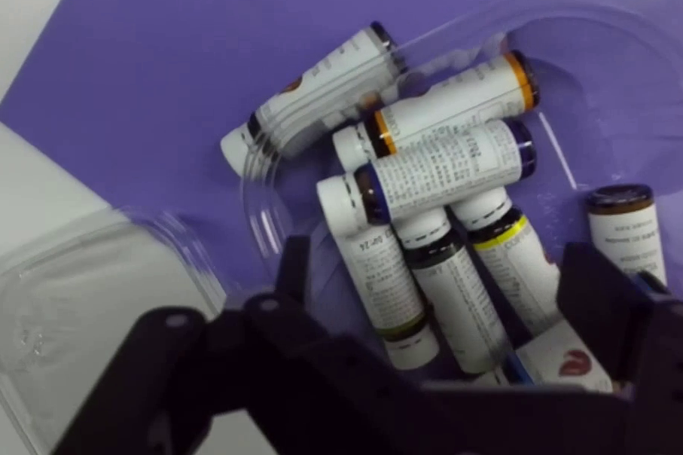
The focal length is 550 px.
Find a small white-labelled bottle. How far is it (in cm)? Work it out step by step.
Position in the image: (436, 254)
Edges: (430, 302), (479, 277)
Size in pixels = sqrt((479 - 430)^2 + (302 - 277)^2) = 55 px
Physical size ≈ 2.2 cm
Distance from the camera = focal length * physical size / size in pixels = 550 * 2.2 / 55 = 22.0 cm
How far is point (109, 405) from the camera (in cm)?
8.8
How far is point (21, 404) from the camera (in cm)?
27.6
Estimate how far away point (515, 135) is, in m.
0.195
